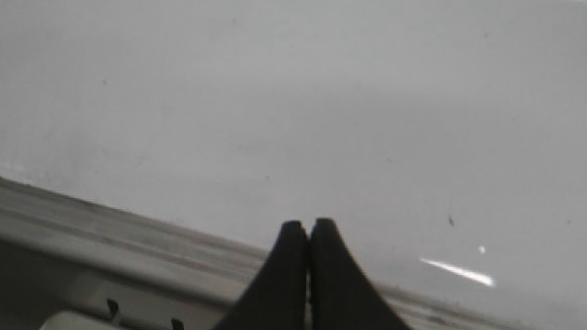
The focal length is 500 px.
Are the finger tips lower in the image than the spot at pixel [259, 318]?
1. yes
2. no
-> 2
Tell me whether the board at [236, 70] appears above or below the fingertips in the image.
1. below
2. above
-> 2
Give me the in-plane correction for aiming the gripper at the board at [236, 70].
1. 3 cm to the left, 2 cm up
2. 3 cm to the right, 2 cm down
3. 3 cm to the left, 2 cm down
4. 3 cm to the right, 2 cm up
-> 1
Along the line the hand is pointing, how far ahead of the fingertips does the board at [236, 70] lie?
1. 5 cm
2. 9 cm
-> 2
